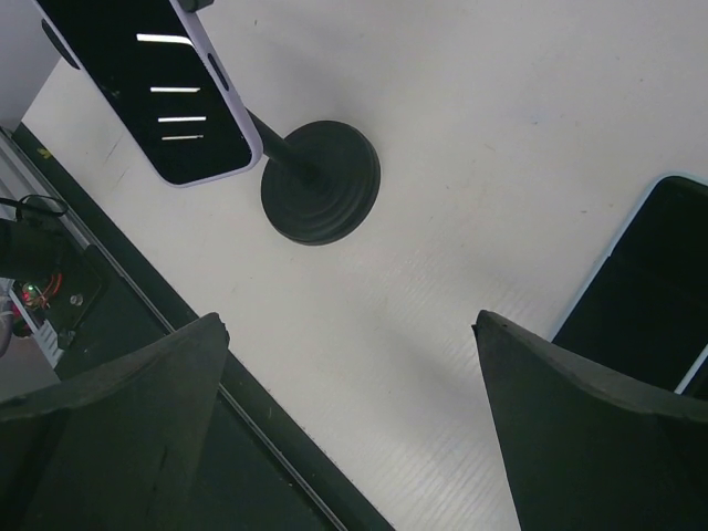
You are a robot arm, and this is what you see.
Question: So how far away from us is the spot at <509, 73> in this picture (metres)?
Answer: Its depth is about 0.335m.

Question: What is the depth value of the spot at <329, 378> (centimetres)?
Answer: About 34.5cm.

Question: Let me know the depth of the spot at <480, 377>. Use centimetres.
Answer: Around 30.0cm.

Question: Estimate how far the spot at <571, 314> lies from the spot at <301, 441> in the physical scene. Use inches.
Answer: I get 8.8in.

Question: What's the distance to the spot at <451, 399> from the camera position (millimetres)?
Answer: Maybe 305mm.

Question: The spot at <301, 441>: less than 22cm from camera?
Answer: no

